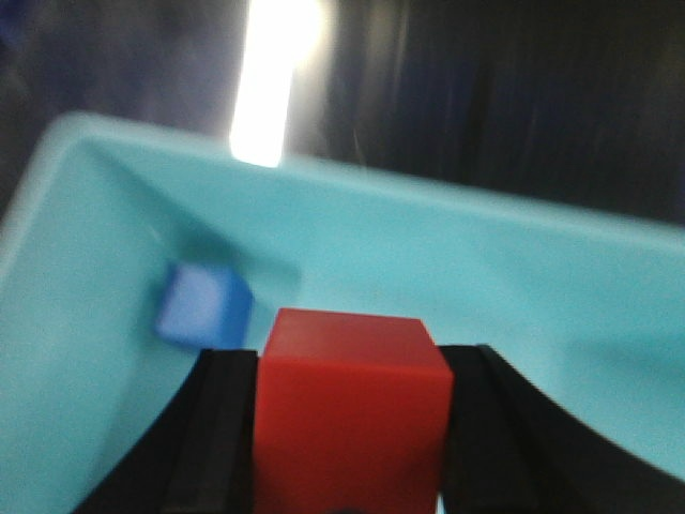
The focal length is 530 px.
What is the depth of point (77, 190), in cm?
22.9
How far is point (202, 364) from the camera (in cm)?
10.3
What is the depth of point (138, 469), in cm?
7.6
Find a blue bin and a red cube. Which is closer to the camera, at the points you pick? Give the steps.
Blue bin: pixel (574, 291), depth ≈ 22.3 cm
Red cube: pixel (355, 386), depth ≈ 9.1 cm
Depths: 9.1 < 22.3
Closer: red cube
